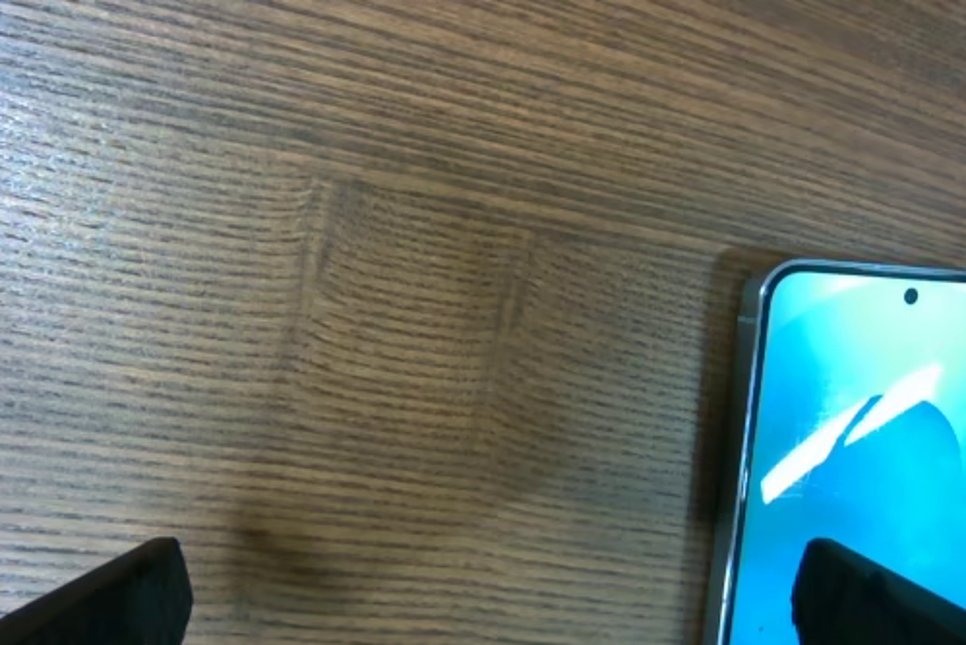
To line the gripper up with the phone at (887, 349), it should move 8.3 centimeters to the right and 1.5 centimeters up.
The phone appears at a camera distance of 13.1 centimeters.
